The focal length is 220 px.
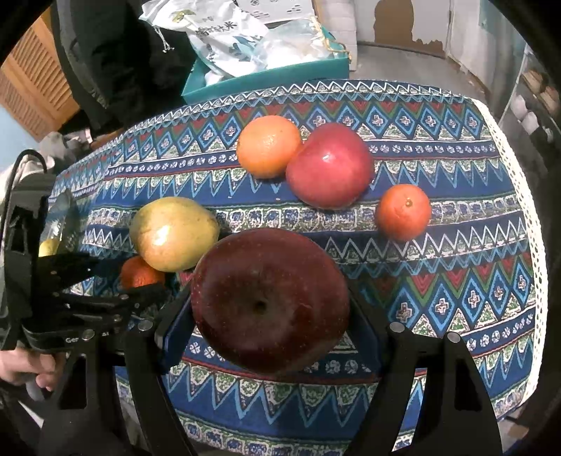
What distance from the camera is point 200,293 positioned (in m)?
0.08

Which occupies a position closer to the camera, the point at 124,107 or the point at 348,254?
the point at 348,254

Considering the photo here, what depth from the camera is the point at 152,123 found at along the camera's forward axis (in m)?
0.29

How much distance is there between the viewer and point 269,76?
33.9cm

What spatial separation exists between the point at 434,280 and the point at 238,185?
213 millimetres

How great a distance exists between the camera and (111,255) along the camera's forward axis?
0.709ft

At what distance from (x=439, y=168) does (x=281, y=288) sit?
0.22 meters

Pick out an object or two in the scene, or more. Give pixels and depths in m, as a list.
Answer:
- teal box [266,79]: 0.343 m
- large dark red apple [270,301]: 0.074 m
- small orange [140,275]: 0.163 m
- small tangerine [403,212]: 0.135 m

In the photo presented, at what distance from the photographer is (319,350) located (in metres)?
0.07

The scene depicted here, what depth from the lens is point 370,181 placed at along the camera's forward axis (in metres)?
0.15

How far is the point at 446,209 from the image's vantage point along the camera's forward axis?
15.6cm

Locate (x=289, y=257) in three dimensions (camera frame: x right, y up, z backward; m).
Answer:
(0.007, -0.011, -0.079)

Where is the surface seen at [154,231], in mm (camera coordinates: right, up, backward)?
(-91, -3, -152)

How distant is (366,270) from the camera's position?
16.2cm

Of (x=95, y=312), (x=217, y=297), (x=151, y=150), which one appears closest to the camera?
(x=217, y=297)

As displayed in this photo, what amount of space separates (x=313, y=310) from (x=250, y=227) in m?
0.14

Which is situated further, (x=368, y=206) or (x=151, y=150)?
(x=151, y=150)

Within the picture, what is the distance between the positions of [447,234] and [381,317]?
0.461 ft
